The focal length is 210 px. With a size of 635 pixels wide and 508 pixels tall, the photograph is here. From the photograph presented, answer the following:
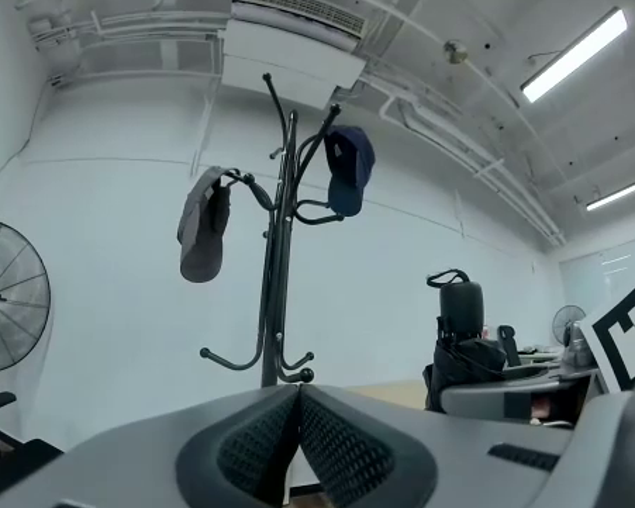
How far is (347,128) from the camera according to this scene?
56.5 centimetres

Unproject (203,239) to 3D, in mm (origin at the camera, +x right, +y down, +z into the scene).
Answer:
(-292, -42, 507)

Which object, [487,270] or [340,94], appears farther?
[487,270]

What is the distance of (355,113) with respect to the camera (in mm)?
2196

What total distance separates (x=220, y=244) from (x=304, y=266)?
908mm

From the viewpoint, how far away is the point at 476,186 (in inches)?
111.55

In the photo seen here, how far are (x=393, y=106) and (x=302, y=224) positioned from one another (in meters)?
1.553

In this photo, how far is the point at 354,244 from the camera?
162.8 cm

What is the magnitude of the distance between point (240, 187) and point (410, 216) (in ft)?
5.043

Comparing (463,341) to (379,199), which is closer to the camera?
(463,341)

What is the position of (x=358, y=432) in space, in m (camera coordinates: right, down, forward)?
(0.016, 0.062, 0.059)

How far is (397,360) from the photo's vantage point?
1459 mm

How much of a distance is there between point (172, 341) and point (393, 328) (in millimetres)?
1505

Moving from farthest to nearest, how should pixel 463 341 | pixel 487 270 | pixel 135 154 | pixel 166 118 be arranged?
pixel 487 270 > pixel 166 118 > pixel 135 154 > pixel 463 341

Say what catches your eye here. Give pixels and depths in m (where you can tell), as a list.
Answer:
- coat stand [273,277]: 0.432 m
- grey cap [203,224]
- dark blue cap [348,168]: 0.608 m

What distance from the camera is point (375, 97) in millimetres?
2065

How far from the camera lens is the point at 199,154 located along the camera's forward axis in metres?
1.390

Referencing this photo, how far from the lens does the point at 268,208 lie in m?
0.452
